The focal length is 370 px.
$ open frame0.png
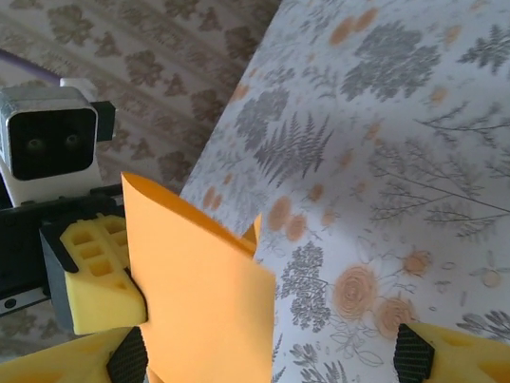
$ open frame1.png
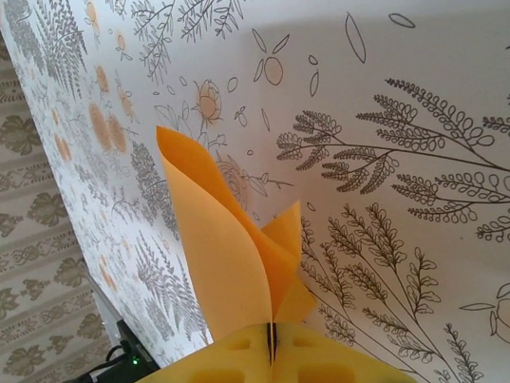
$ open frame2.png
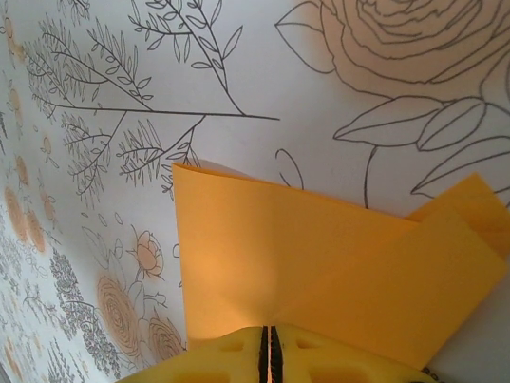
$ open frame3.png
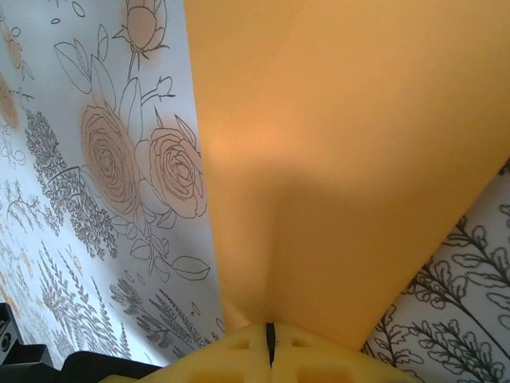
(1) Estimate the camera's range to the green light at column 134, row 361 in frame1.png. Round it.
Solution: 52 cm
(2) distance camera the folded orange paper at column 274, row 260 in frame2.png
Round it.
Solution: 9 cm
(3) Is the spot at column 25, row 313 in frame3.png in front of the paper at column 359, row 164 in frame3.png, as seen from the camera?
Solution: No
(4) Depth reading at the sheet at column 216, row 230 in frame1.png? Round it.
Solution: 11 cm
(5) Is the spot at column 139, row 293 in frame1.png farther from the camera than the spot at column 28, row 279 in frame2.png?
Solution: Yes
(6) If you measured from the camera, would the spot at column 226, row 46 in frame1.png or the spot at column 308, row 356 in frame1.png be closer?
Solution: The spot at column 308, row 356 in frame1.png
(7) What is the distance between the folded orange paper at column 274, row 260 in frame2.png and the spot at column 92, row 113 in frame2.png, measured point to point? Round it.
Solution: 9 cm
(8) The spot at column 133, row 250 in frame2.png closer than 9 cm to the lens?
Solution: No
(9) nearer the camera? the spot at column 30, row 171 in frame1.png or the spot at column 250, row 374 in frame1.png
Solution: The spot at column 250, row 374 in frame1.png
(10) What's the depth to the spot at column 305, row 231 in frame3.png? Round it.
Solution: 8 cm
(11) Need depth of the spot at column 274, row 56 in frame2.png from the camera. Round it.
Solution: 7 cm
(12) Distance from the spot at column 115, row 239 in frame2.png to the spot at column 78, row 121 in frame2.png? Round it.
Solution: 5 cm
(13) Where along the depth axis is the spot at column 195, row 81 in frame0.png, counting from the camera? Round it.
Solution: 75 cm
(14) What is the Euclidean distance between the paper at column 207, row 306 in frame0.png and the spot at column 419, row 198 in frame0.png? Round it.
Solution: 19 cm
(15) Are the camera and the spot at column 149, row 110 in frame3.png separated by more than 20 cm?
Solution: No
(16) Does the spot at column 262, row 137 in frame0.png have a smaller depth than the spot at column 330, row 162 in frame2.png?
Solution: No
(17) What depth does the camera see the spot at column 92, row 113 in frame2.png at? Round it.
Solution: 14 cm
